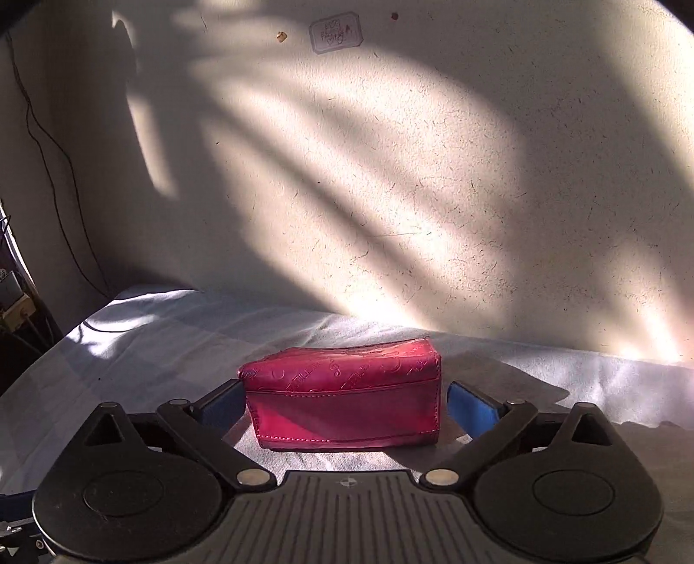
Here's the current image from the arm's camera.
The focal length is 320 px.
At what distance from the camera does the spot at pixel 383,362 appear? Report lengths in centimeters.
That's 14 cm.
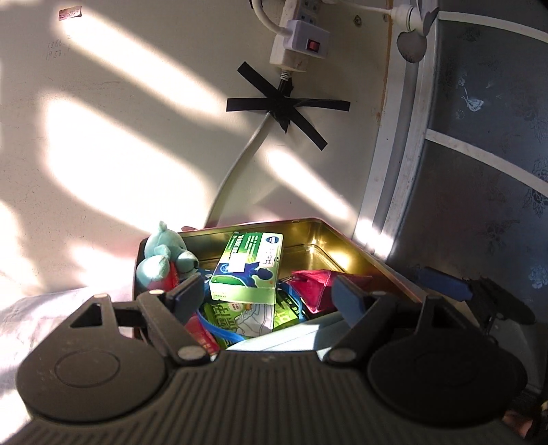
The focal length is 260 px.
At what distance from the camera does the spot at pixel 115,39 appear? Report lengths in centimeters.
That's 20 cm.
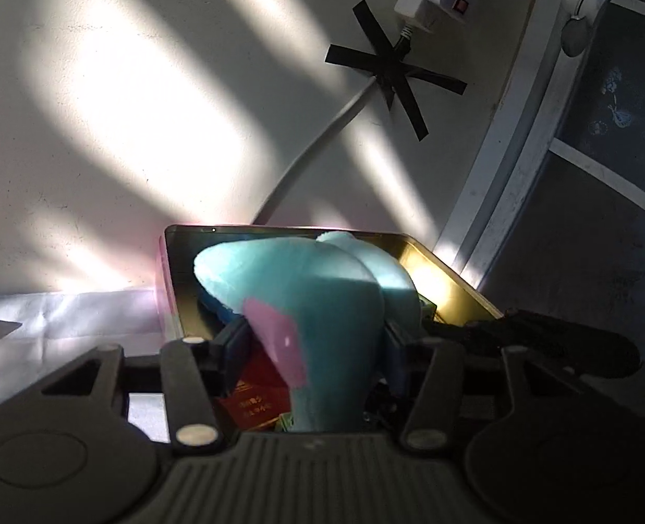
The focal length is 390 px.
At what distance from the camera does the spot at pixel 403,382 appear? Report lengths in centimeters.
That's 11 cm.
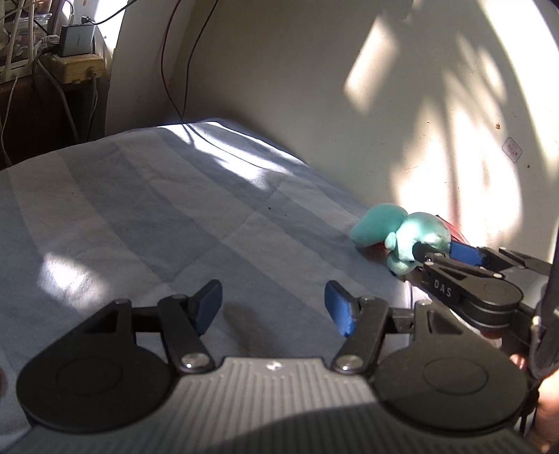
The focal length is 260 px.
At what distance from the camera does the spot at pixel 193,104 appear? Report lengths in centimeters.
That's 43 cm.
